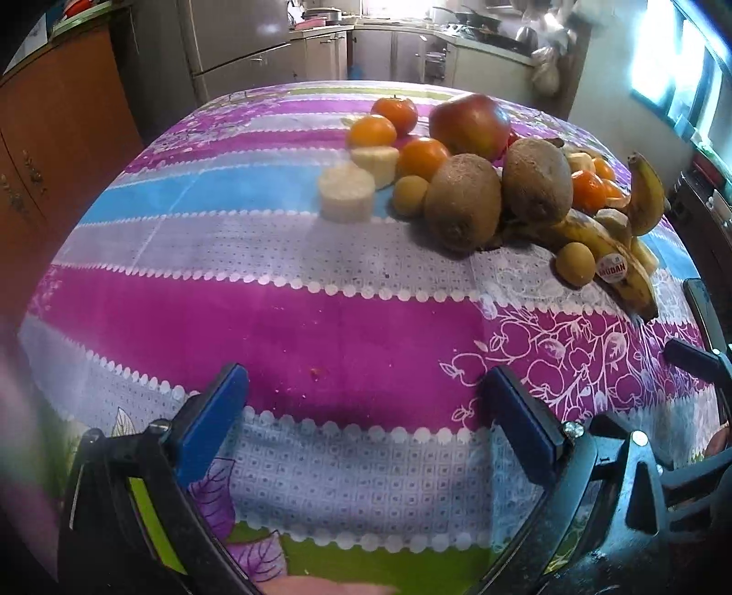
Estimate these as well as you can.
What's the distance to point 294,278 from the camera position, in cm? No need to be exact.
About 13 centimeters.
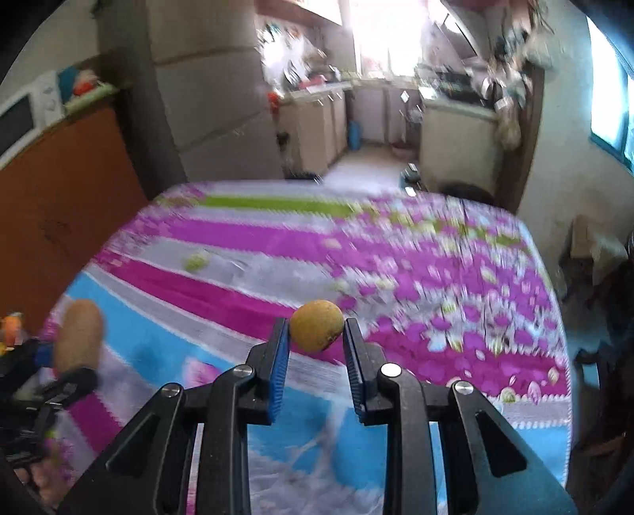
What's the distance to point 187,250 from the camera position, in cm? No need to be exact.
About 32 centimeters.
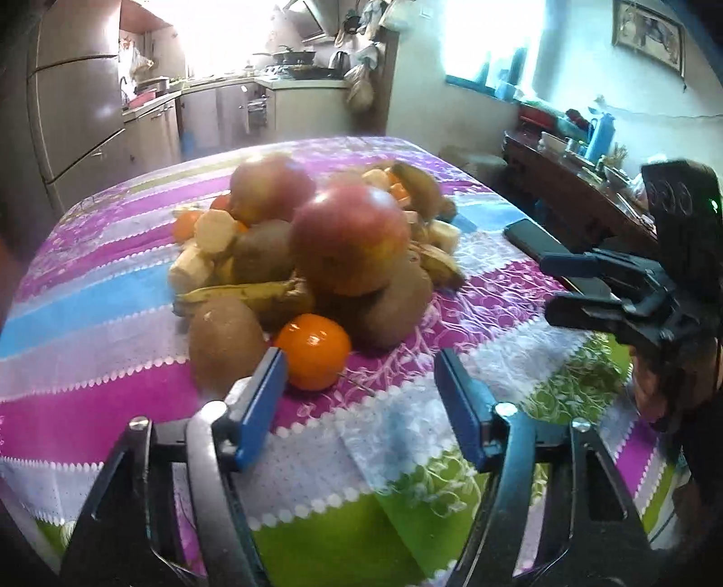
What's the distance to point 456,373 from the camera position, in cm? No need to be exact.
About 9 centimeters.
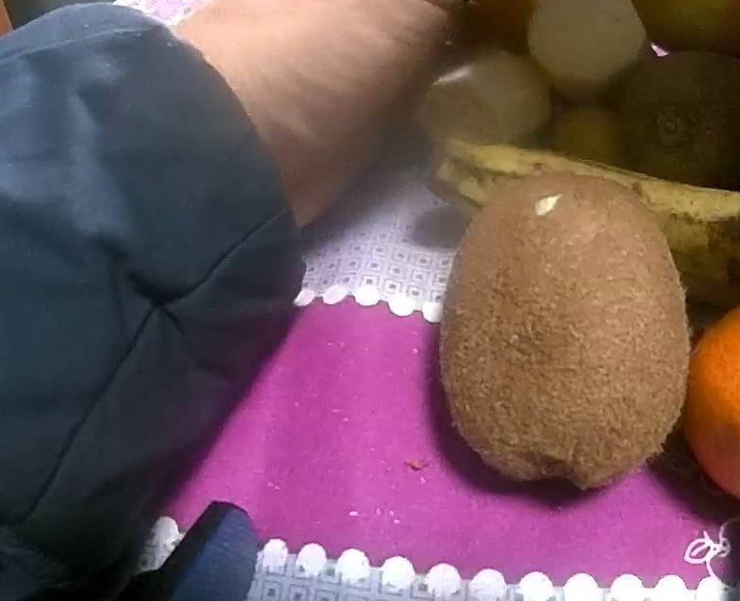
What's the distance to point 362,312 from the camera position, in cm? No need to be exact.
About 13 centimeters.
